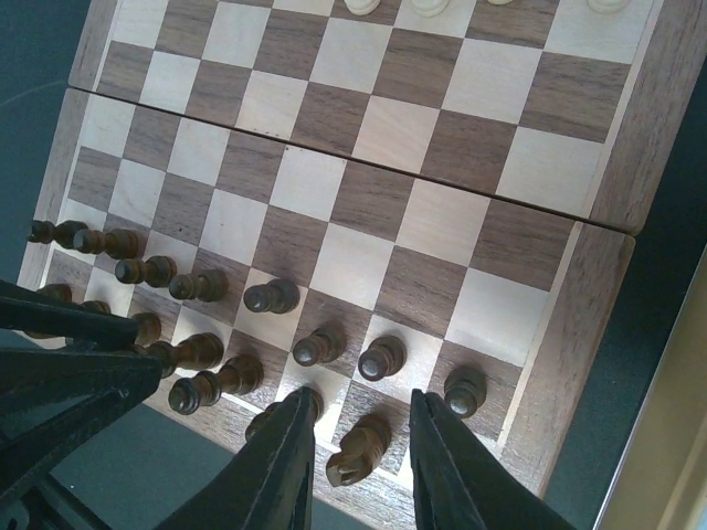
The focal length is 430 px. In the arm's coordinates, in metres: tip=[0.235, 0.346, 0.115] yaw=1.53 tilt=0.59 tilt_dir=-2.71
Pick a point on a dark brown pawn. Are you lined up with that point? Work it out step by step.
Dark brown pawn: at (381, 361)
Going straight down, the gripper lands at: (418, 362)
Gap right in the image: about -0.009 m
Gap up in the image: about 0.003 m
Image right, in the arm's axes = (cos(yaw), sin(yaw)) = (cos(1.53), sin(1.53)) = (0.041, 0.999)
Image up, in the arm's axes = (-sin(yaw), cos(yaw)) = (-0.999, 0.041)
Move = gap right * image right + gap up * image up = -0.009 * (0.041, 0.999) + 0.003 * (-0.999, 0.041) = (-0.003, -0.009) m
Target = tip + move = (0.235, 0.346) + (-0.003, -0.009) = (0.232, 0.337) m
Length of the move = sqrt((-0.003)^2 + (-0.009)^2) = 0.009 m
Lined up (within 0.02 m)? 0.009 < 0.02, so yes
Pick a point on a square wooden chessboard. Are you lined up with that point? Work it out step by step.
Square wooden chessboard: at (497, 286)
Going straight down, the gripper lands at: (418, 362)
Gap right in the image: about 0.031 m
Gap up in the image: about 0.029 m
Image right, in the arm's axes = (cos(yaw), sin(yaw)) = (cos(1.53), sin(1.53)) = (0.041, 0.999)
Image up, in the arm's axes = (-sin(yaw), cos(yaw)) = (-0.999, 0.041)
Move = gap right * image right + gap up * image up = 0.031 * (0.041, 0.999) + 0.029 * (-0.999, 0.041) = (-0.028, 0.032) m
Target = tip + move = (0.235, 0.346) + (-0.028, 0.032) = (0.207, 0.378) m
Length of the move = sqrt((-0.028)^2 + 0.032^2) = 0.043 m
Lined up (within 0.02 m)? 0.043 >= 0.02, so no
